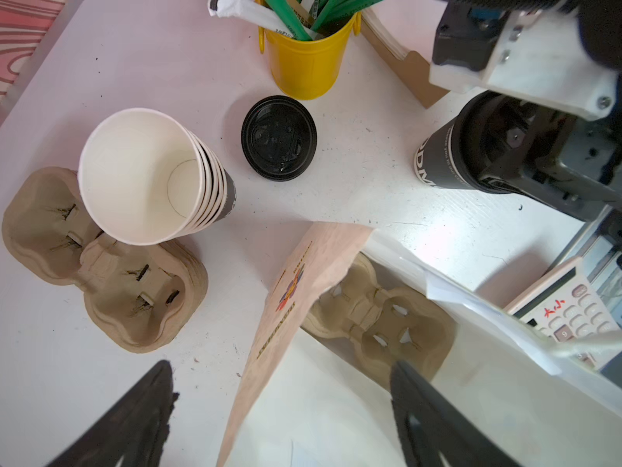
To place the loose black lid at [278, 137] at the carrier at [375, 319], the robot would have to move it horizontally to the right in the image.
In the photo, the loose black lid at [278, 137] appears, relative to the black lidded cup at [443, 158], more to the left.
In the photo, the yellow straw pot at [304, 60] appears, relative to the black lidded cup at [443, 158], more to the left.
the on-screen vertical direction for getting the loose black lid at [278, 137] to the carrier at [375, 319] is down
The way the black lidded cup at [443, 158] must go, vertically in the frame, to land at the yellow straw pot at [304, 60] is up.
